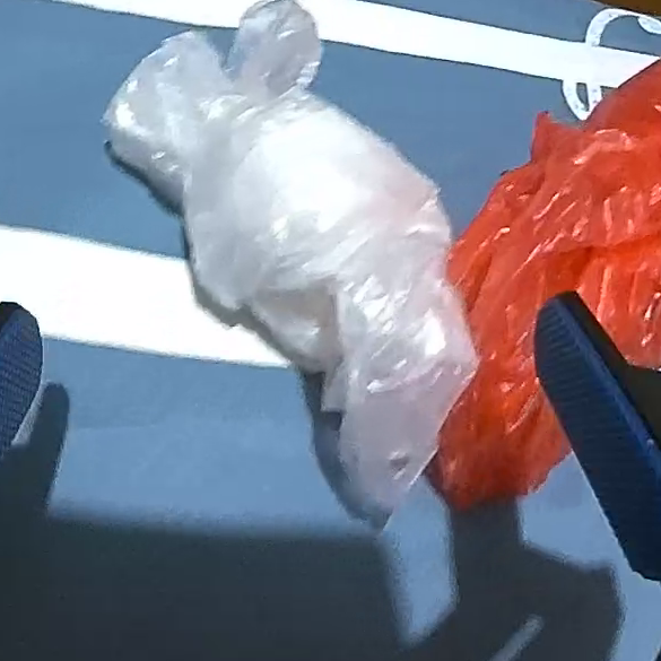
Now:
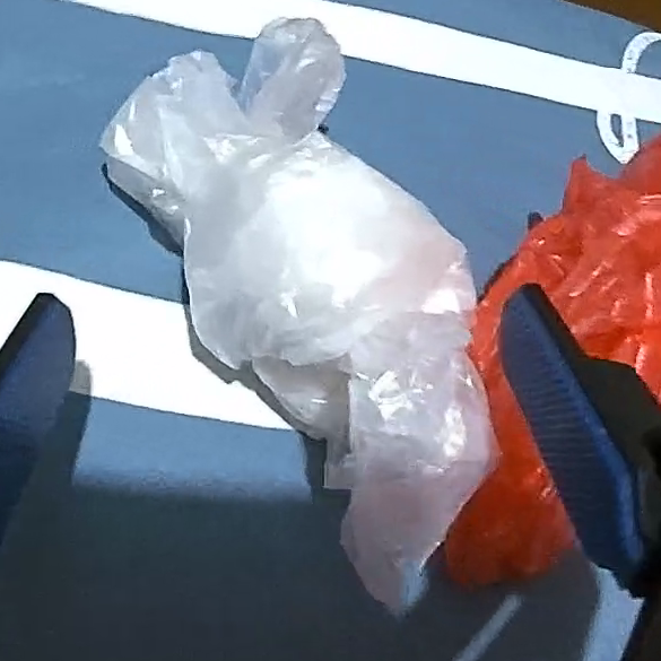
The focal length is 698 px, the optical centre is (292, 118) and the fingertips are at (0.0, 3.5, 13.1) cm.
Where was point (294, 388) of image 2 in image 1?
[289, 321]
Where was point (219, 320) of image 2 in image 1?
[218, 260]
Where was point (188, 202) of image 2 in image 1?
[185, 159]
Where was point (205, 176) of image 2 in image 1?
[200, 133]
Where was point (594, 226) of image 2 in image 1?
[555, 162]
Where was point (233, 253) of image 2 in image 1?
[228, 196]
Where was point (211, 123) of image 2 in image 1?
[204, 88]
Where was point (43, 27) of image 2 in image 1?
[42, 25]
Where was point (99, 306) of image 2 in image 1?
[105, 267]
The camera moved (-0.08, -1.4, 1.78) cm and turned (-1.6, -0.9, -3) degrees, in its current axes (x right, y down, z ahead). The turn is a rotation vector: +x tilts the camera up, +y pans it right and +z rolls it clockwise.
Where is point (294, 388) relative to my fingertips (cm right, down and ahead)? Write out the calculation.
In image 1: (289, 321)
Lens distortion: too large to triangulate
Depth by eye ≈ 12.9 cm
Right of the camera ≈ 0.1 cm
Down from the camera ≈ 5.3 cm
From the fingertips = (right, down, depth) - fingertips = (0.1, 5.3, 12.9) - (0.0, 3.5, 13.1) = (0.1, 1.8, -0.2) cm
Between the fingers? maybe
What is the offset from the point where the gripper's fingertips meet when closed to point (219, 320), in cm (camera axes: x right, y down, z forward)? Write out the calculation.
In image 1: (218, 260)
Lens distortion: small
With the camera's turn undone = (218, 260) rotated by (1.6, 0.9, 3) degrees = (223, 236)
Disparity in y = 236 - 320 = -84 px
Pixels from centre = 236 - 118 = 118 px
Depth = (focal length · move down - pixels from centre · move ahead) / disparity = (698 · (-1.4) - 118 · 1.78) / (-84) = (-977.2 - 210.04) / (-84) = -1187.24 / (-84) = 14.1 cm
Right of the camera ≈ -1.5 cm
Down from the camera ≈ 4.3 cm
From the fingertips = (right, down, depth) - fingertips = (-1.5, 4.3, 14.1) - (0.0, 3.5, 13.1) = (-1.5, 0.8, 1.0) cm
Between the fingers? maybe
